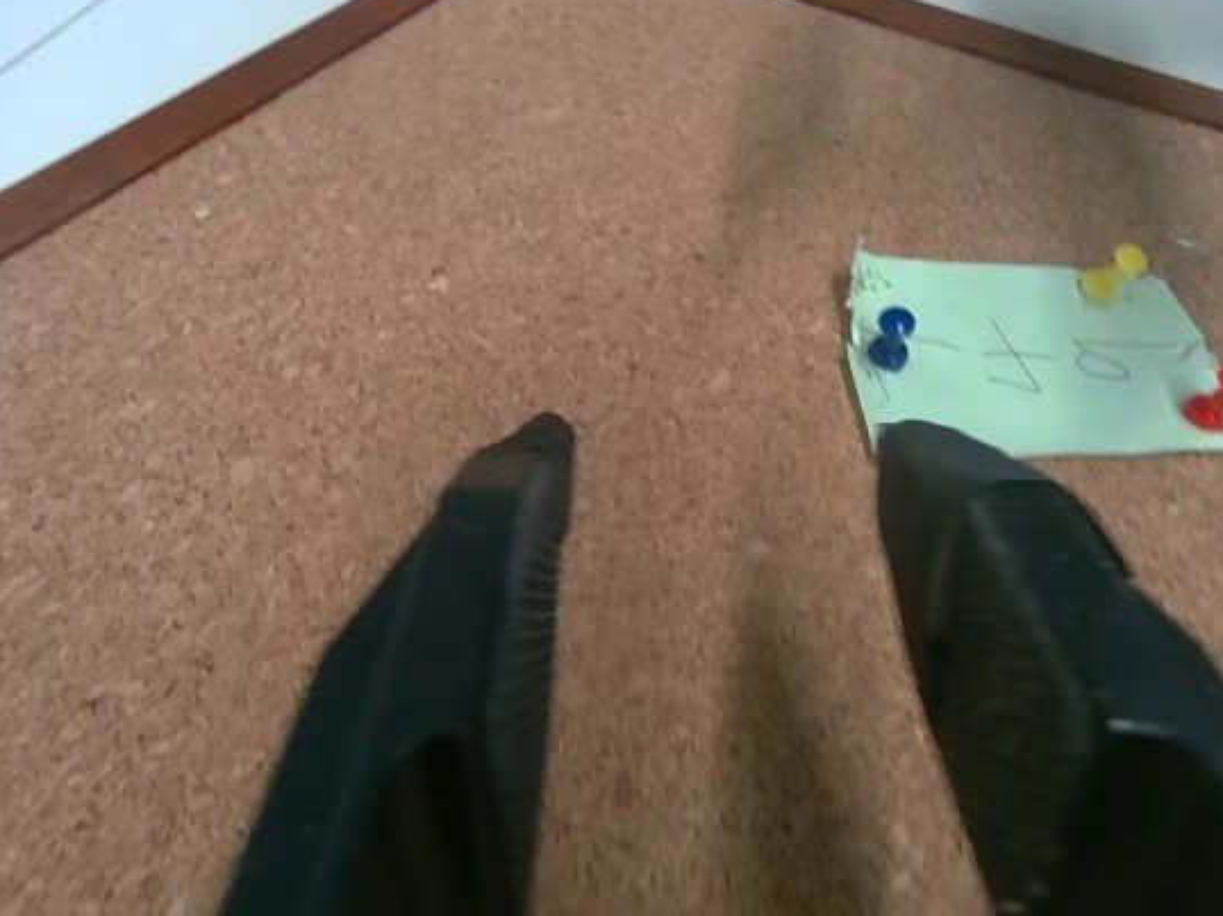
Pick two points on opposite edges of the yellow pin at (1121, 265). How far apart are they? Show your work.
Physical size ≈ 1.4 cm
Endpoints: (1087, 296), (1142, 248)
Size in pixels = √((1142 - 1087)² + (296 - 248)²) = 73 px
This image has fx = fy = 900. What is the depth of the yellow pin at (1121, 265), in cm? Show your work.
Distance = focal length × physical size / size in pixels = 900 × 1.4 / 73 = 17.3 cm
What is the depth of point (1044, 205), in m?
0.214
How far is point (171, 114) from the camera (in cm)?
21.8
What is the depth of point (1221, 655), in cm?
13.7
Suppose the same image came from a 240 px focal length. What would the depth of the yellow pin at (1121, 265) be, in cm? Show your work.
Distance = focal length × physical size / size in pixels = 240 × 1.4 / 73 = 4.6 cm
